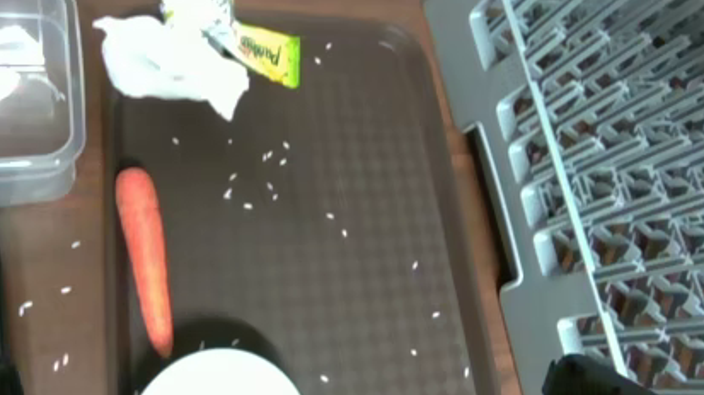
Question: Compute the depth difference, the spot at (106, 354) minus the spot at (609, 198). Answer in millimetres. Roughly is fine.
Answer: Around -196 millimetres.

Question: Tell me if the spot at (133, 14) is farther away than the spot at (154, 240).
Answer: Yes.

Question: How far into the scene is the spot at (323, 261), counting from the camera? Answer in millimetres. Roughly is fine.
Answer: Around 451 millimetres.

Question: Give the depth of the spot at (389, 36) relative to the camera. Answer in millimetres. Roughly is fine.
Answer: Around 551 millimetres.

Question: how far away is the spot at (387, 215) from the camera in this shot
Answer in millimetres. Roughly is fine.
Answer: Around 489 millimetres.

